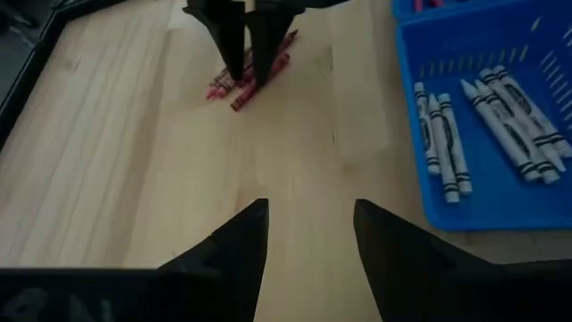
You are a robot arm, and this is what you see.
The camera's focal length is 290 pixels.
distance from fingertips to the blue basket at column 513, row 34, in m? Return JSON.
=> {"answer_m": 0.212}
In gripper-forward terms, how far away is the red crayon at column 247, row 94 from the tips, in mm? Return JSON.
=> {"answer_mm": 213}
